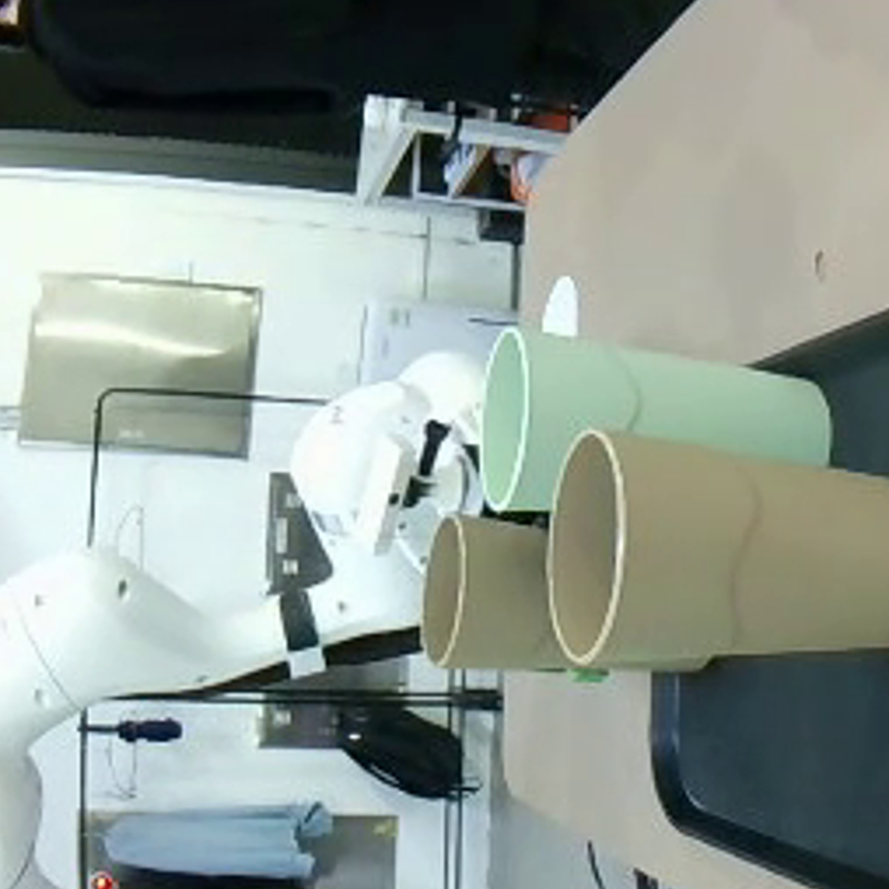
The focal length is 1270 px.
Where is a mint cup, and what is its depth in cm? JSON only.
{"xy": [558, 390], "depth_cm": 54.6}
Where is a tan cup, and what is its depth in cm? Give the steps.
Position in the image: (687, 558)
Opposite edges: (761, 654), (770, 465)
Apparent size = √((770 - 761)² + (654 - 465)²) = 189 px
Physical size ≈ 6.9 cm
Depth = focal length × physical size / apparent size = 1270 × 6.9 / 189 = 46.4 cm
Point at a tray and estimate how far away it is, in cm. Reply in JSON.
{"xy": [827, 768], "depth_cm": 60.6}
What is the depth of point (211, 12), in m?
2.086
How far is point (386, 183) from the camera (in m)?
4.009
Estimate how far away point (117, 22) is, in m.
2.069
